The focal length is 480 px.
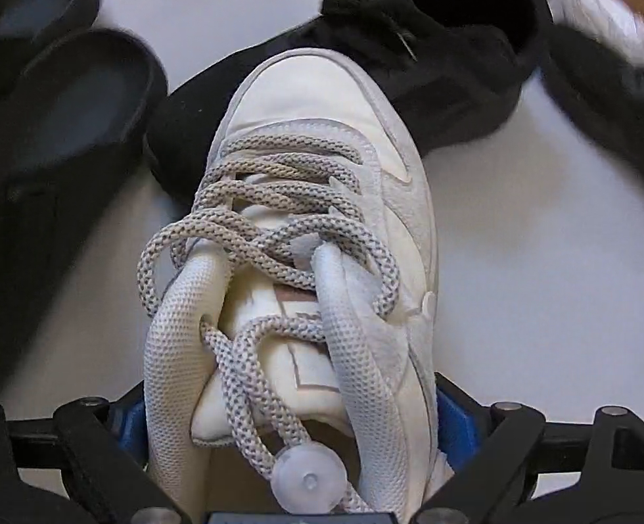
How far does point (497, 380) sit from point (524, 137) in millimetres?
200

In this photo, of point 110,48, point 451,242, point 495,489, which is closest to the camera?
point 495,489

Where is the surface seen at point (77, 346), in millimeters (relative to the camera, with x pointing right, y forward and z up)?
(-133, 240, -46)

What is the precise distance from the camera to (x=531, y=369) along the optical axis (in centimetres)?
30.7

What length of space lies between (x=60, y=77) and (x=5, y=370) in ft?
0.574

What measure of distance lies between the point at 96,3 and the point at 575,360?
435mm

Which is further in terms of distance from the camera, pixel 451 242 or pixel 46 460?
pixel 451 242

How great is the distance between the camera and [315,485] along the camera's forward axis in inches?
3.53

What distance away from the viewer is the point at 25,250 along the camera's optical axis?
0.648 ft

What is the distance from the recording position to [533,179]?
359 millimetres

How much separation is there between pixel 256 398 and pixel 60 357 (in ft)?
0.642

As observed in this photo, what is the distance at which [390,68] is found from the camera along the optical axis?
0.779 ft

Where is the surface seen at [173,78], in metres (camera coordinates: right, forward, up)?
(-0.100, 0.304, 0.124)

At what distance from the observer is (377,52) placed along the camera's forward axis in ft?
0.770

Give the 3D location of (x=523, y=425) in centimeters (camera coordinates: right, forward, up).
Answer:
(3.8, 8.3, -3.1)

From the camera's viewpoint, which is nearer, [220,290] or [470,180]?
[220,290]

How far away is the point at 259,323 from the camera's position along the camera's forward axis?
9.9 cm

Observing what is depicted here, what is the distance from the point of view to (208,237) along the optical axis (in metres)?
0.111

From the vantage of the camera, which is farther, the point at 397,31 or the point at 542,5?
the point at 542,5

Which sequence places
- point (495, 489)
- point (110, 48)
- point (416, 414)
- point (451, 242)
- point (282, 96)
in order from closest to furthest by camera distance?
point (495, 489)
point (416, 414)
point (282, 96)
point (110, 48)
point (451, 242)

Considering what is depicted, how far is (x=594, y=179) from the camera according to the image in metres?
0.381

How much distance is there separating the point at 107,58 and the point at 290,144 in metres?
0.190

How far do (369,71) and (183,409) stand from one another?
20.0cm
